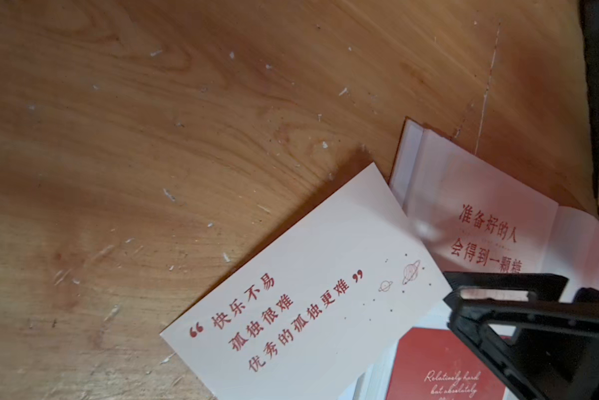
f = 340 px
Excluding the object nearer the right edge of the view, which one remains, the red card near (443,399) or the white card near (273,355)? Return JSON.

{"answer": "the white card"}

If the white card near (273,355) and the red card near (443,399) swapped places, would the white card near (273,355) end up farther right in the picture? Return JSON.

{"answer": "yes"}

